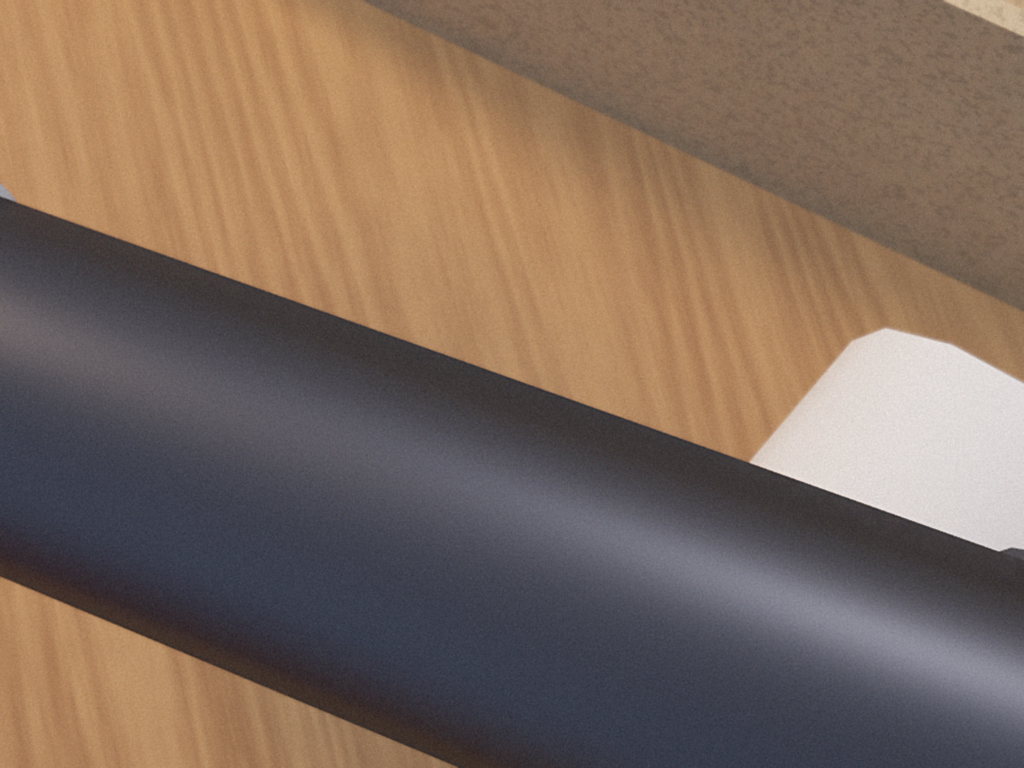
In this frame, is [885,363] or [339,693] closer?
[339,693]

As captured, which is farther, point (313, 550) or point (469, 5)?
point (469, 5)

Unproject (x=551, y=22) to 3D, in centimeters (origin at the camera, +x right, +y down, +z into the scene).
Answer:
(1.3, -12.3, 60.0)

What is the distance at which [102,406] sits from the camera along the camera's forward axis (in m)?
0.346

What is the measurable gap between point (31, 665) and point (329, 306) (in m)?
0.160

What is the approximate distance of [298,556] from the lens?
0.335 metres

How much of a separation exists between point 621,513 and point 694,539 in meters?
0.014

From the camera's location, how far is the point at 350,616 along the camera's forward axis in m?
0.333

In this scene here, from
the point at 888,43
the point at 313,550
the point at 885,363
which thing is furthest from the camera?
the point at 888,43

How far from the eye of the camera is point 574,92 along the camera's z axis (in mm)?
643

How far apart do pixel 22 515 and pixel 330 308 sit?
0.929ft

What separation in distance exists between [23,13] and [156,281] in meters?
0.337

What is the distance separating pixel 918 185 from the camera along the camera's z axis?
57.8 centimetres

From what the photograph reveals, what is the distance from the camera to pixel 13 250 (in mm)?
367

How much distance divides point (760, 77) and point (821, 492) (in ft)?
0.827

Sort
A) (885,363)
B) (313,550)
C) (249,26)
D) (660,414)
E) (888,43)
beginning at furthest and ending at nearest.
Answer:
(249,26) → (660,414) → (888,43) → (885,363) → (313,550)

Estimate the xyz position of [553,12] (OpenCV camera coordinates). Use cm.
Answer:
(1.4, -12.4, 59.2)

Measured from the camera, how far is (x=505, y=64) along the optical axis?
25.61 inches

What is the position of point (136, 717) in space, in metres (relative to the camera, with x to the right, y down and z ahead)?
(-0.126, 0.112, 0.592)

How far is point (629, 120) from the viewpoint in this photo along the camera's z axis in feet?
2.107

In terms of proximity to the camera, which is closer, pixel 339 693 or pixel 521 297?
pixel 339 693

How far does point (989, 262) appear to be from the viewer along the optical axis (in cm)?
60.4

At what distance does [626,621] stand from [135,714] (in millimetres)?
318
